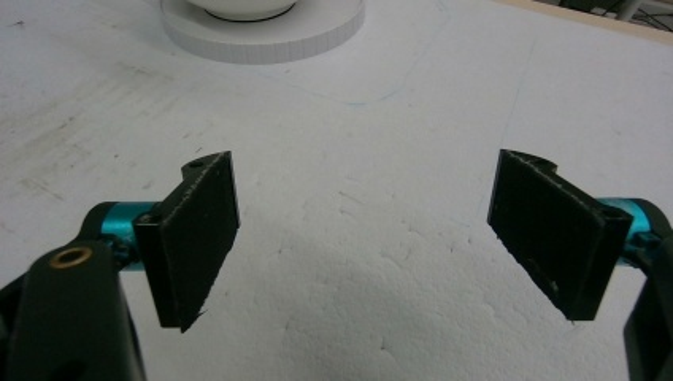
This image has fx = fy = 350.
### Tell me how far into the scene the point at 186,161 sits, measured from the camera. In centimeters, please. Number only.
18.5

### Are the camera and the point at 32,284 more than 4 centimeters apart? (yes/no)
Yes

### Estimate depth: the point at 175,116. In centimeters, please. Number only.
20.8

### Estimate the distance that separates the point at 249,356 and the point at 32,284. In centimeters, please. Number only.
8.5

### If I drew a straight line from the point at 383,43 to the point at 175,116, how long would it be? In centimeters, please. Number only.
15.9

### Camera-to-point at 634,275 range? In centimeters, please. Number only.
14.5

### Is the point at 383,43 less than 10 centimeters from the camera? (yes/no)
No

